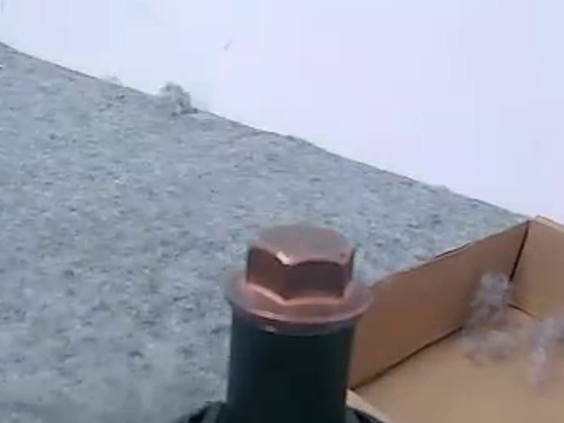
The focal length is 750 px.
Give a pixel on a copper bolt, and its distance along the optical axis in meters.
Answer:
(285, 418), 0.110 meters

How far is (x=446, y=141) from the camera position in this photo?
1.479ft

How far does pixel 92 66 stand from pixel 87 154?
0.172 meters

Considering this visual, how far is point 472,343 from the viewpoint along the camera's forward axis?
0.285 meters

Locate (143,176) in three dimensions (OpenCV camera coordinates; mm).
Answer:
(-75, -19, 418)

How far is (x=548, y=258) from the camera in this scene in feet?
0.968

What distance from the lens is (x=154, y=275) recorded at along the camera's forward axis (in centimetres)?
32.3

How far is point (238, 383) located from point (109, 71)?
1.641ft

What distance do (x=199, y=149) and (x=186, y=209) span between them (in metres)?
0.089

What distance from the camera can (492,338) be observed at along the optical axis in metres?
0.288

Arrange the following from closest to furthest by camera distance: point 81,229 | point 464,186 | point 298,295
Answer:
point 298,295, point 81,229, point 464,186

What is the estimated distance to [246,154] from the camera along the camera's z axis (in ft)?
1.544

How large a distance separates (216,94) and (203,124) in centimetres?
3.2

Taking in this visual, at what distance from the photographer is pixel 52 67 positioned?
58.8cm

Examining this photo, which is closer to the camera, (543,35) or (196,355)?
(196,355)

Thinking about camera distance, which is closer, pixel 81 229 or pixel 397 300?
pixel 397 300

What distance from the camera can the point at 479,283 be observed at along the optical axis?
293 mm

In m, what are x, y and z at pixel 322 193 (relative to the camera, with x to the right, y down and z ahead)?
(0.023, -0.011, 0.434)
